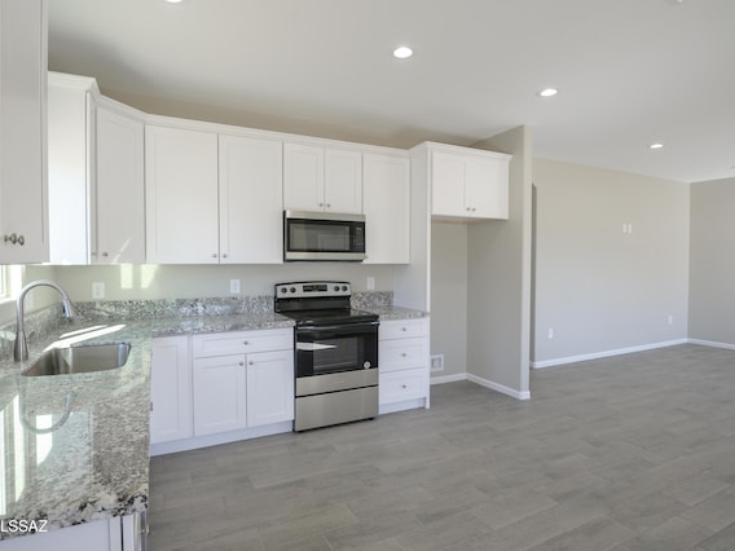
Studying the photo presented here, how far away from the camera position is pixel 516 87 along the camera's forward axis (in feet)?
10.1

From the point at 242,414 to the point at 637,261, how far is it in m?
5.97

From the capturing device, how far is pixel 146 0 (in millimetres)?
1970

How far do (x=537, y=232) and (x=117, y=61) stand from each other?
4.59 metres

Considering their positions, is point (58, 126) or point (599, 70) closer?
point (58, 126)

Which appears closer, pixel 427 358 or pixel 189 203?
pixel 189 203

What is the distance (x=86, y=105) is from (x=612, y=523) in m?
3.73

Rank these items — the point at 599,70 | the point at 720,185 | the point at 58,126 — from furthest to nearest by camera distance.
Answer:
the point at 720,185
the point at 599,70
the point at 58,126

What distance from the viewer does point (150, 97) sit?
312 cm

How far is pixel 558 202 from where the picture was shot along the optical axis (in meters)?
5.24

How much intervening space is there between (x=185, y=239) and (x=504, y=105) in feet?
9.14

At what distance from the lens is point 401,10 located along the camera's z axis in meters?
2.12

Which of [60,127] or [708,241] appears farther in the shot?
[708,241]

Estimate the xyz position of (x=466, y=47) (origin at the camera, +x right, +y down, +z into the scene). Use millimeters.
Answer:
(598, -1390, 2491)

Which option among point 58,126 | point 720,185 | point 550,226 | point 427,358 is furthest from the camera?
point 720,185

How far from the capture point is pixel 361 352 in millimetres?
3341

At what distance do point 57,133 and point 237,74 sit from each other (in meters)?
1.18

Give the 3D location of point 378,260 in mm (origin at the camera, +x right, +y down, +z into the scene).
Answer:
(97, -138, 3785)

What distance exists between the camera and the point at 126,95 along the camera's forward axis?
9.96ft

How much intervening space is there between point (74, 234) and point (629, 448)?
402cm

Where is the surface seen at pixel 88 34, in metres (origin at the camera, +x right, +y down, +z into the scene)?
(-1.60, -1.38, 2.25)

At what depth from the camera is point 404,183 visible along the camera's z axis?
3.88 m

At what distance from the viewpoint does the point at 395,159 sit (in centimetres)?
383
